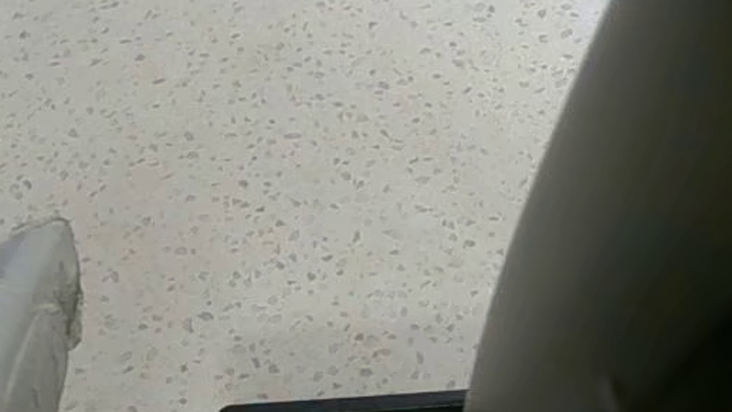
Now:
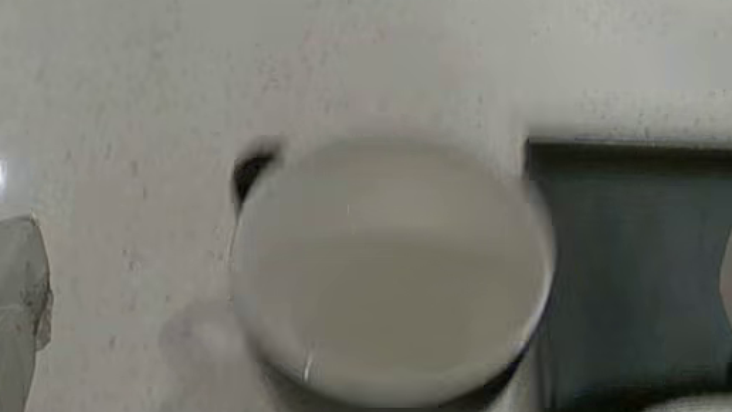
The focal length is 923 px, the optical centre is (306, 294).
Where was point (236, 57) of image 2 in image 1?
out of view
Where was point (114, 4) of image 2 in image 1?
out of view
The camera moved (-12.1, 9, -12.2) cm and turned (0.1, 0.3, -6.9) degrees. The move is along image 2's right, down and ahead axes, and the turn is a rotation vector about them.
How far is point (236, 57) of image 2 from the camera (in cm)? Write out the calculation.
In image 1: out of view, so can't triangulate
Depth by eye ≈ 45.1 cm
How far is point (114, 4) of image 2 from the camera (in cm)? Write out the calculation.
In image 1: out of view, so can't triangulate
Depth by eye ≈ 47.0 cm
